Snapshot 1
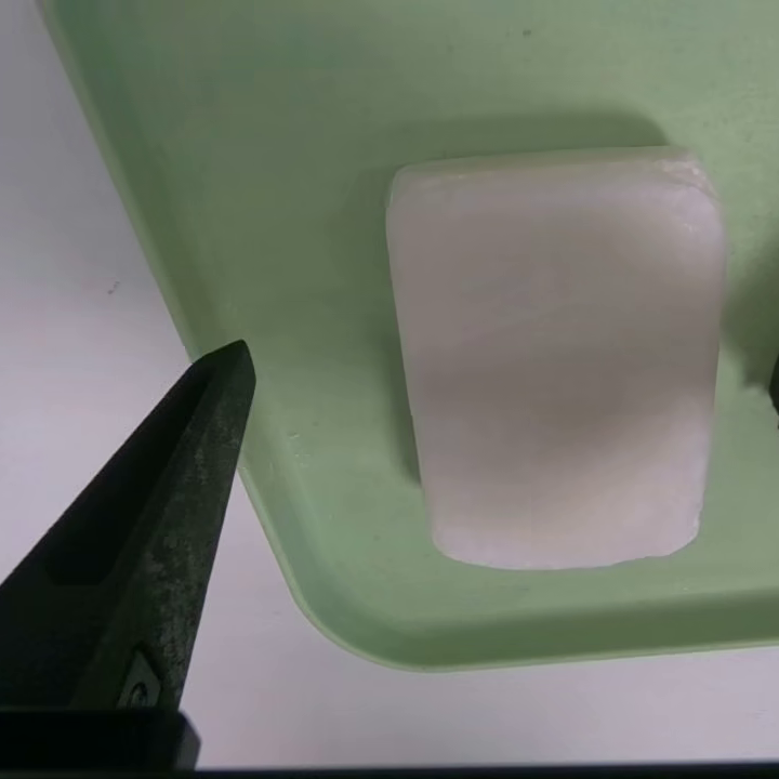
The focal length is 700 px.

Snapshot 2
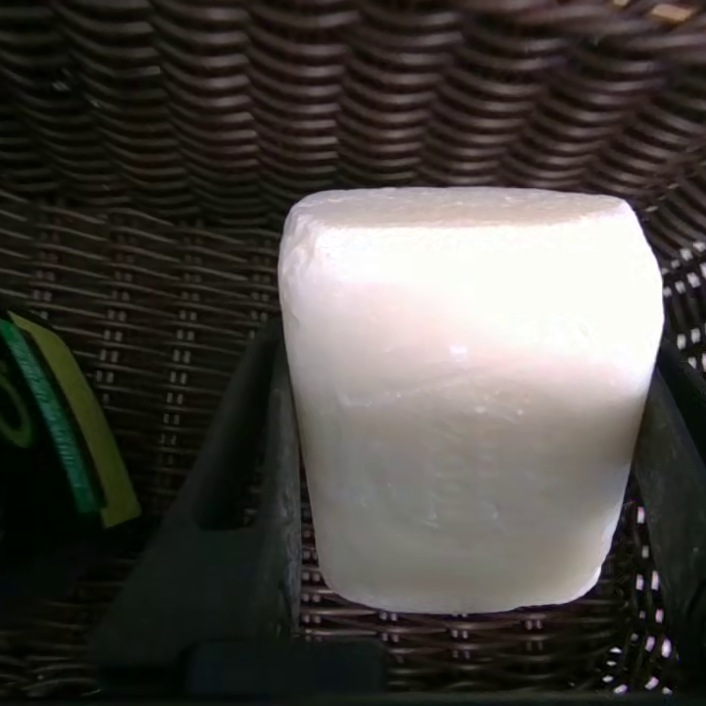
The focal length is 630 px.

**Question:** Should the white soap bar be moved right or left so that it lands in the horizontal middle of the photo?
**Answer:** left

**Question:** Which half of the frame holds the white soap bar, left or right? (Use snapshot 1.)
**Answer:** right

